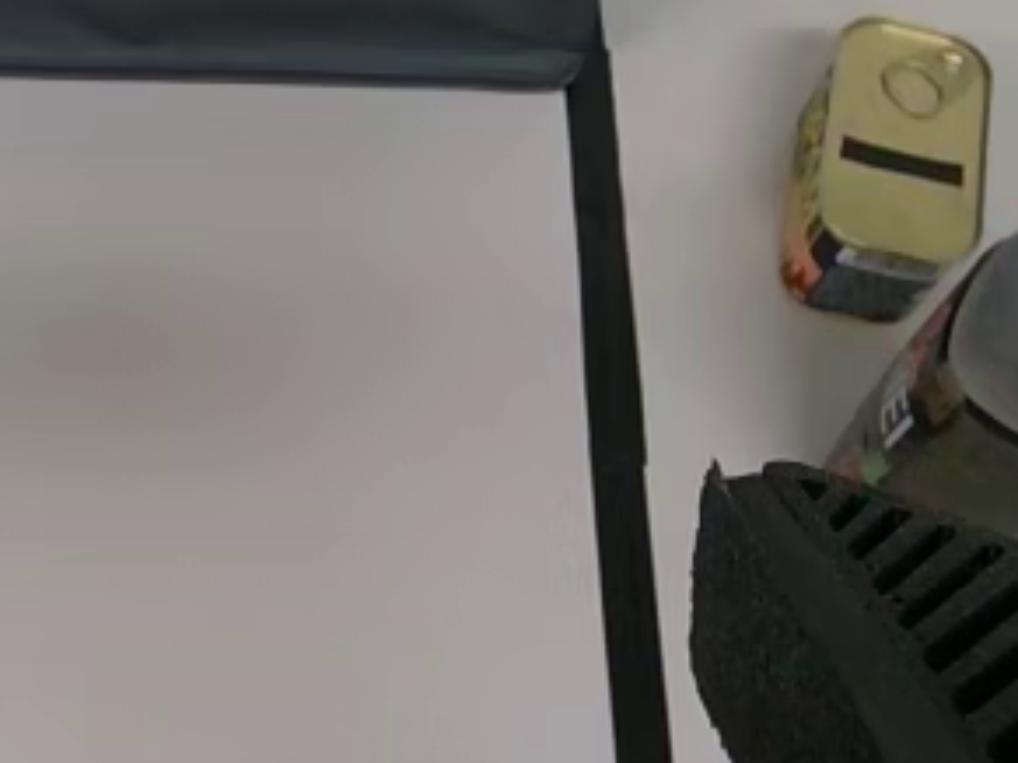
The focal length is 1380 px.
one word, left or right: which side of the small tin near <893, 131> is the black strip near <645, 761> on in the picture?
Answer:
left
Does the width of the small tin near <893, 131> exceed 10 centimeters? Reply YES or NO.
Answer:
NO
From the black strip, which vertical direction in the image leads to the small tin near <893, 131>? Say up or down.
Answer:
up
